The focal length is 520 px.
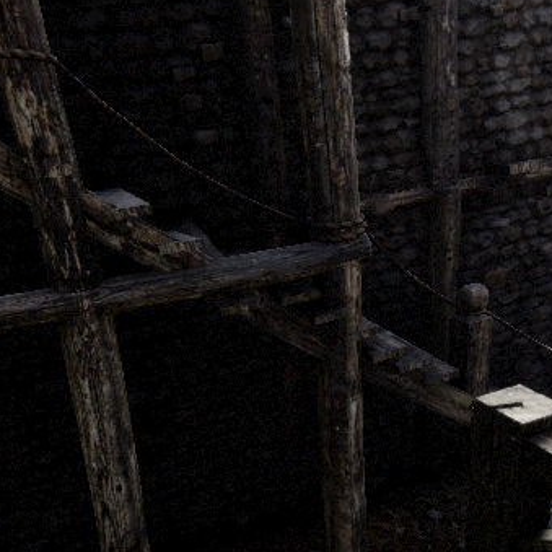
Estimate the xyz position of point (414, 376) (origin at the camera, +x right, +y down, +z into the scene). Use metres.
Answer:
(1.36, 1.07, 5.42)

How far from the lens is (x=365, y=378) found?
520cm

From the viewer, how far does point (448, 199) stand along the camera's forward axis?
7.55 metres

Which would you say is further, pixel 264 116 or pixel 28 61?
pixel 264 116

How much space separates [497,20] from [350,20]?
2.02m

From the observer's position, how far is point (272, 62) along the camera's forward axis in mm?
6419

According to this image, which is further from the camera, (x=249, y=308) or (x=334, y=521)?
(x=334, y=521)

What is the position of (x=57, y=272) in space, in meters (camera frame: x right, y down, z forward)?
(-1.69, -0.01, 3.84)

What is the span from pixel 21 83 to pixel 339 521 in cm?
498

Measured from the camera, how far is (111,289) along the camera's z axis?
13.2 feet

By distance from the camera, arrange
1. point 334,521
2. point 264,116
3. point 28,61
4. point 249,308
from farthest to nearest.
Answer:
point 264,116 → point 334,521 → point 249,308 → point 28,61

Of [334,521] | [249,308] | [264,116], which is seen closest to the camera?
[249,308]

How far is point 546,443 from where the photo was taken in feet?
8.35

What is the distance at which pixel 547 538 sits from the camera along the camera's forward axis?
8.60ft

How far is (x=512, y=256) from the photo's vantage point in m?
8.36

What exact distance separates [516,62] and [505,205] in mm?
1825

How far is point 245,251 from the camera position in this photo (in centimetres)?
637

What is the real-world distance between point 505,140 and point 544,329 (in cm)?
324

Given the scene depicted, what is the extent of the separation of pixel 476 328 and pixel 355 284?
5.12 ft

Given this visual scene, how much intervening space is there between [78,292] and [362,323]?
105 inches

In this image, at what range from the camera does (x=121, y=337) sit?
6284 millimetres

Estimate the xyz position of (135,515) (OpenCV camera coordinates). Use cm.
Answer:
(-131, 224, 446)
